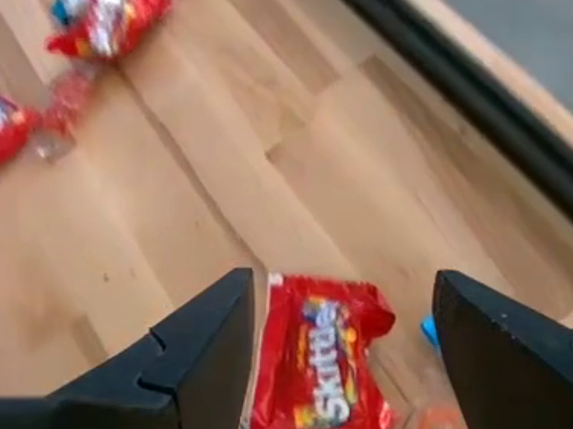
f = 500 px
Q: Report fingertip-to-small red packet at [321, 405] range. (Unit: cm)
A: The small red packet at [321, 405] is 12.5 centimetres away.
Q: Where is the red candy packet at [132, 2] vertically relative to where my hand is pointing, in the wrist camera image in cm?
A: Moving 7.0 centimetres up aligns it.
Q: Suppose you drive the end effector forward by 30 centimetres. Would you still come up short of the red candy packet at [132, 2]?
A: No.
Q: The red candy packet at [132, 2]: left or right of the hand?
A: Should be left.
